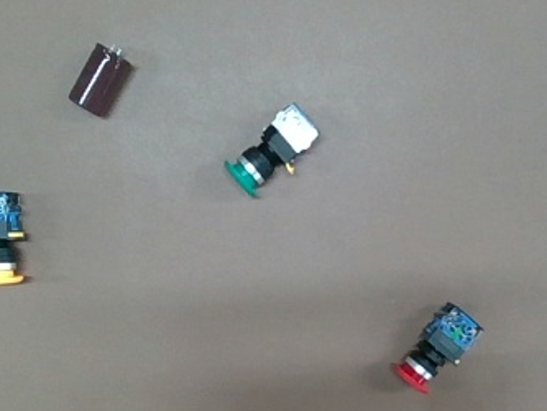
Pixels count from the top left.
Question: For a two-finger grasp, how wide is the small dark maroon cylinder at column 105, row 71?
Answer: 3.2 cm

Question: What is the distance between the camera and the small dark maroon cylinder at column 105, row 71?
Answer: 50.8 cm

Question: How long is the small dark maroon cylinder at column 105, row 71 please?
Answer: 5.2 cm

